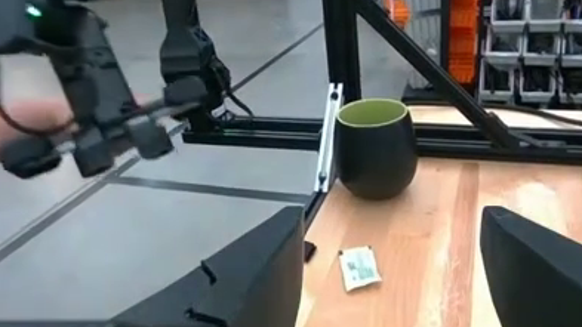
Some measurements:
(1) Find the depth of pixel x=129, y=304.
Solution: It's 67.4 in away.
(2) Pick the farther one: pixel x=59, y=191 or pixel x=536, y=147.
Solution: Pixel x=59, y=191 is deeper.
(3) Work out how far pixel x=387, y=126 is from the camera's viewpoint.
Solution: Pixel x=387, y=126 sits about 20.5 in away.
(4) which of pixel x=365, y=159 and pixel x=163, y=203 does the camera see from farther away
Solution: Pixel x=163, y=203 is deeper.
